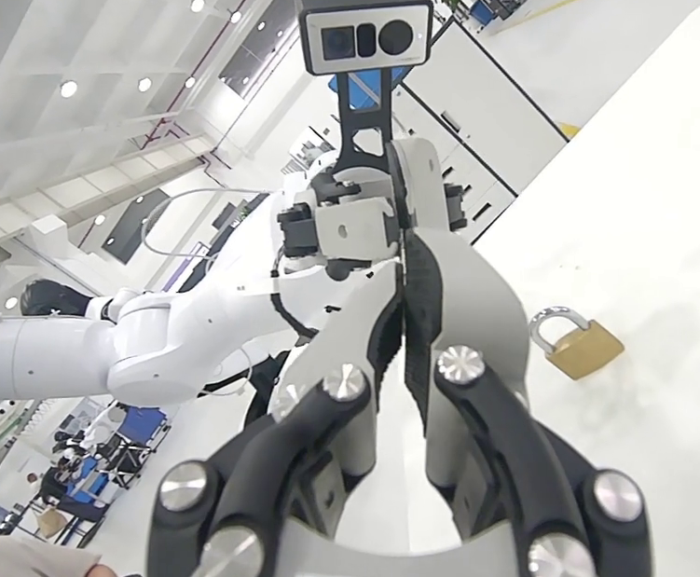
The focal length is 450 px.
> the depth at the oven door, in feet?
not visible
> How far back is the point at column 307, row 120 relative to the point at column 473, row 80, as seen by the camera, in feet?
12.6
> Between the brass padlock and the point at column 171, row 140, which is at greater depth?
point at column 171, row 140
